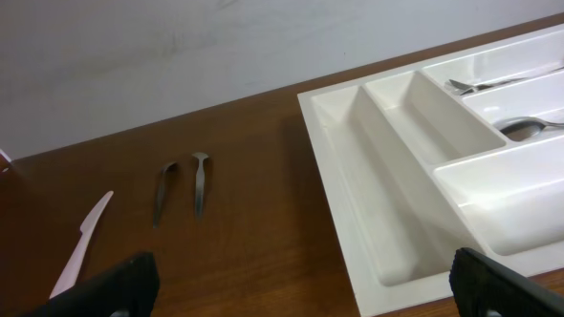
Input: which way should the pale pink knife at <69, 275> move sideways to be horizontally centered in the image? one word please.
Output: Right.
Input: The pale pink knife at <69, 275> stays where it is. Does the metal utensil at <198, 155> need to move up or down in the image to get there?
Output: Down.
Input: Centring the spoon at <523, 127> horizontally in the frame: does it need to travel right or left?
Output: Left.
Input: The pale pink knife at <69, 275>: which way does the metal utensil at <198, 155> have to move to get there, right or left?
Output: Left.
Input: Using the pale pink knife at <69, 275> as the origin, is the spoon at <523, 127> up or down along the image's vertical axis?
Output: Up.
